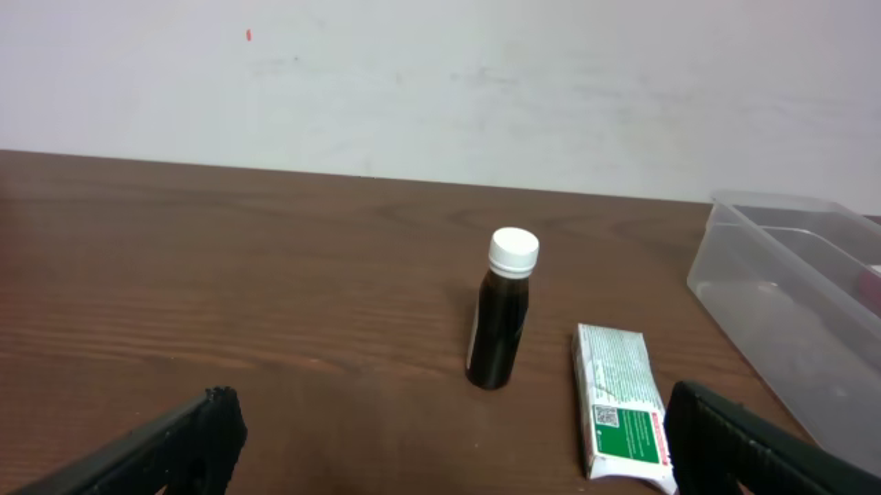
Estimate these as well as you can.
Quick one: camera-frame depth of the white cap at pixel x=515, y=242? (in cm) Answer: 27.1 centimeters.
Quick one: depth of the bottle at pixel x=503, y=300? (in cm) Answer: 28.1 centimeters.
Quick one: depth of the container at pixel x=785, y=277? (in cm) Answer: 32.8 centimeters.
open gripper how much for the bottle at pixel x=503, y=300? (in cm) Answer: 3.1 centimeters.
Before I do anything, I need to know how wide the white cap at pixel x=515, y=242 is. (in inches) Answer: 1.1 inches.
